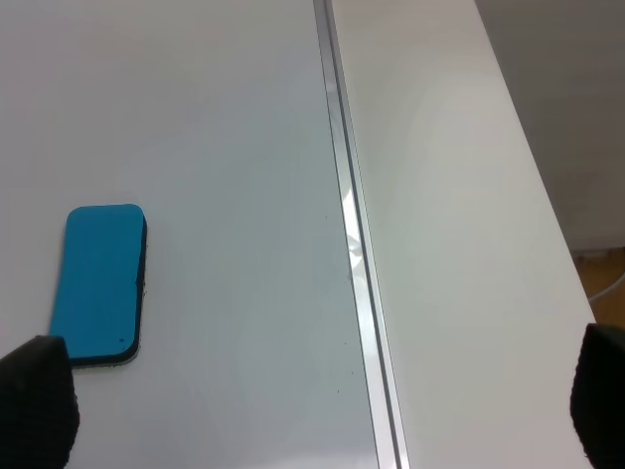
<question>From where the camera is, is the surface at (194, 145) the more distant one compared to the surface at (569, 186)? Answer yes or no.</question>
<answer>no</answer>
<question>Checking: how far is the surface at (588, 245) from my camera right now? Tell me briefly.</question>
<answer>1.303 m from the camera.</answer>
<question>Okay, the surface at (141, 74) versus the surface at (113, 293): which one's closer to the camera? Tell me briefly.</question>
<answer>The surface at (113, 293), I think.</answer>
